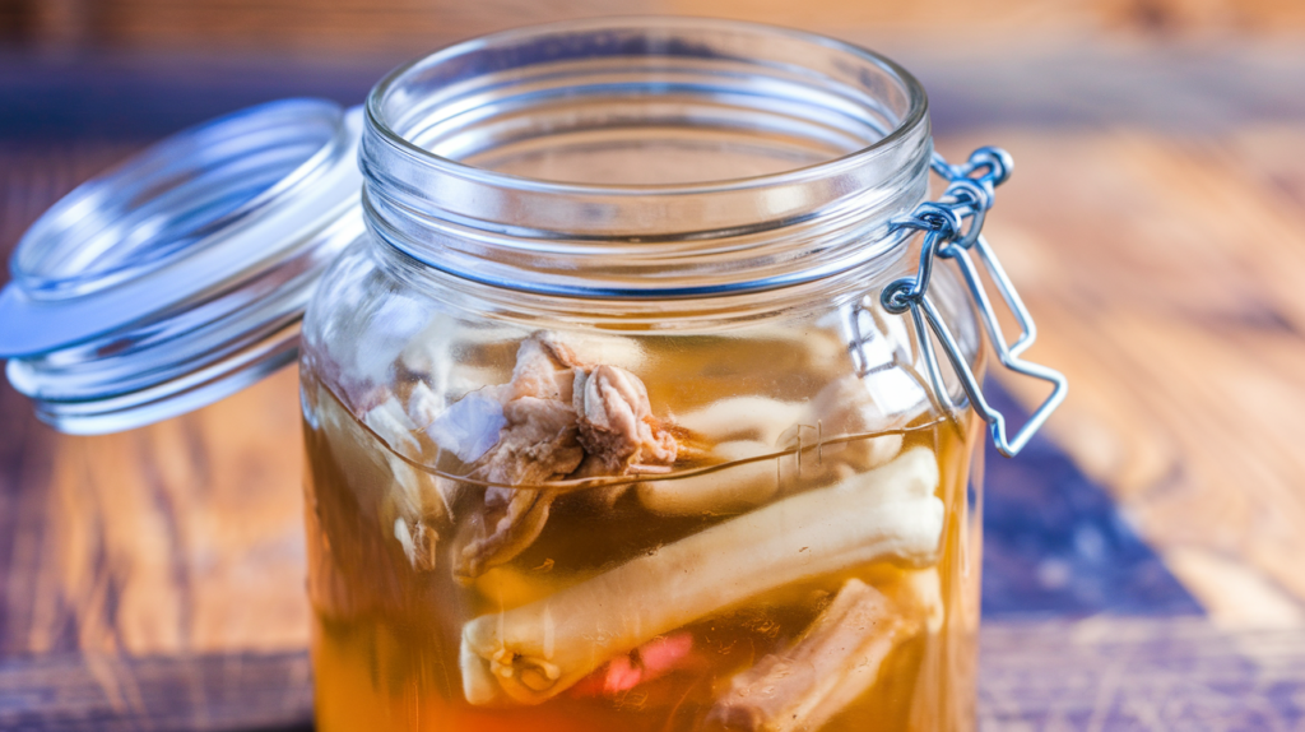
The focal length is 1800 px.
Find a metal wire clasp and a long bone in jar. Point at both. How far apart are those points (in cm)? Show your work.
Metal wire clasp: at (958, 249), depth ~ 29.7 cm
Long bone in jar: at (704, 580), depth ~ 28.0 cm
Offset in the image plane ~ 6.8 cm
Depth offset = 29.7 - 28.0 = 1.7 cm
Straight-line distance = sqrt(offset in the image plane**2 + depth offset**2) = sqrt(6.8**2 + 1.7**2) = 7.0 cm
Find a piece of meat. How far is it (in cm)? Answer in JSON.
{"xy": [551, 445], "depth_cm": 27.5}
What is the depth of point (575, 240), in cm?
27.3
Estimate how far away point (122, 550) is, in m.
0.424
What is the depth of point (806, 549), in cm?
28.2
